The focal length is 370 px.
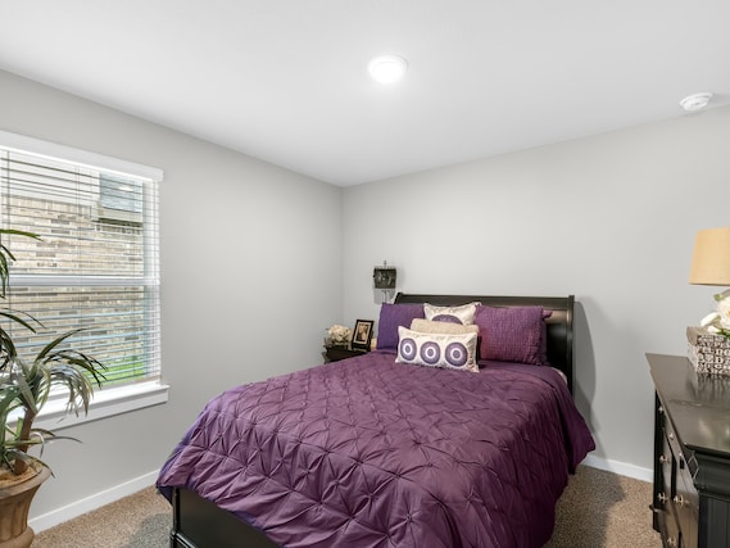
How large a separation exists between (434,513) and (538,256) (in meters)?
2.45

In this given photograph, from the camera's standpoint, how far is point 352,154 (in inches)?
128

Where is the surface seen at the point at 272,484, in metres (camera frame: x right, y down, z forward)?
(-0.37, 0.84, 1.46)

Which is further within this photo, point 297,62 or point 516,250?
point 516,250

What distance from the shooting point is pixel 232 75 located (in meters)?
2.00

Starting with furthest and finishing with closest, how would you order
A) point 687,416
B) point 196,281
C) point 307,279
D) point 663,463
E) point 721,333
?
point 307,279, point 196,281, point 663,463, point 721,333, point 687,416

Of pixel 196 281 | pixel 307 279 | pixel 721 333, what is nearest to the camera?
pixel 721 333

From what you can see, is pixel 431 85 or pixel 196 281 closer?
pixel 431 85

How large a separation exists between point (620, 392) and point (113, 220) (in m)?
3.75

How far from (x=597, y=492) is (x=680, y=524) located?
4.29ft

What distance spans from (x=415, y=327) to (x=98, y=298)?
85.0 inches

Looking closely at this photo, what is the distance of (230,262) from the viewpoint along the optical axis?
10.1ft

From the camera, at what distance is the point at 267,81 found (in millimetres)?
2064

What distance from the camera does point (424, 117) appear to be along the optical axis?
2.53 m

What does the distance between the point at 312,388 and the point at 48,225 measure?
183 centimetres

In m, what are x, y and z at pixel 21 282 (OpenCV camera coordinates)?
(-1.89, 0.05, 2.00)

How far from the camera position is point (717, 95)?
2250 millimetres

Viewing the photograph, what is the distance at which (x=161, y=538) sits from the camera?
1992 mm

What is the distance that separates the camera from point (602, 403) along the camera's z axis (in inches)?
109

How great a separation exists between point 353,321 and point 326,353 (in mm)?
539

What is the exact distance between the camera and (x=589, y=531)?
205 centimetres

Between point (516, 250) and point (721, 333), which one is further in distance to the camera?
point (516, 250)

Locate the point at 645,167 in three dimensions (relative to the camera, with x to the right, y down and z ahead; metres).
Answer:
(1.99, -0.75, 2.64)
